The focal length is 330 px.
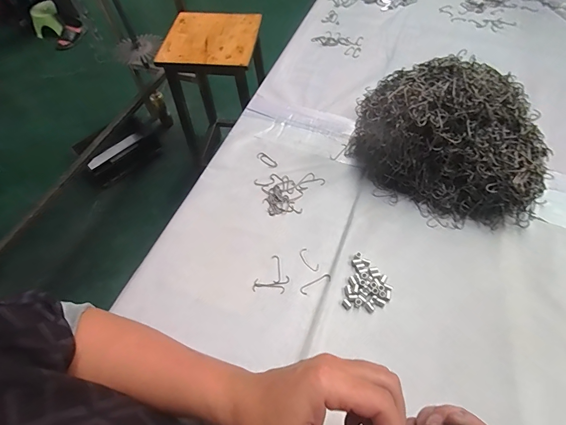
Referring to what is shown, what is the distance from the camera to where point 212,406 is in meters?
0.231

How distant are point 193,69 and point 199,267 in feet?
2.844

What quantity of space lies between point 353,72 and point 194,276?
0.525 m

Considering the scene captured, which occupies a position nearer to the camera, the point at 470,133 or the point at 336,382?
the point at 336,382

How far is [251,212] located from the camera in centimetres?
51.5

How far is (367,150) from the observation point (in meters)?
0.561

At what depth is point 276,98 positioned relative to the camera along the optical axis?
66.1cm

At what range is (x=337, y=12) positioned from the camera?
0.859 meters

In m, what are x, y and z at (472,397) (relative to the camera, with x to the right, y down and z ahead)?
(0.217, 0.211, 0.381)

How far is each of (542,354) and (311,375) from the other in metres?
0.346

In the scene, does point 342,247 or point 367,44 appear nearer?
point 342,247

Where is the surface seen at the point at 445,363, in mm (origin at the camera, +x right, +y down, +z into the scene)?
(196, 182, 402)

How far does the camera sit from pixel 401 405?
0.707 feet

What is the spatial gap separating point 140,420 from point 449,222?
455 mm

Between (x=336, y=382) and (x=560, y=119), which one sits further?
(x=560, y=119)

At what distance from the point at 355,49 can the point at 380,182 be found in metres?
0.393

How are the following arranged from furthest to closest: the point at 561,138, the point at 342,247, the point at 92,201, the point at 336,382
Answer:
the point at 92,201 > the point at 561,138 > the point at 342,247 > the point at 336,382

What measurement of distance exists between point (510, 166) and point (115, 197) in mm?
1579

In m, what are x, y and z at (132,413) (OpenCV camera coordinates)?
(-0.105, 0.141, 0.234)

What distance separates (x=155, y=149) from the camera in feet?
5.492

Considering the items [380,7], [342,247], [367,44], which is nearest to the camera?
[342,247]

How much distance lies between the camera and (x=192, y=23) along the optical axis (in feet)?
3.936

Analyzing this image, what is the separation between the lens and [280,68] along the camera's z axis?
722 millimetres
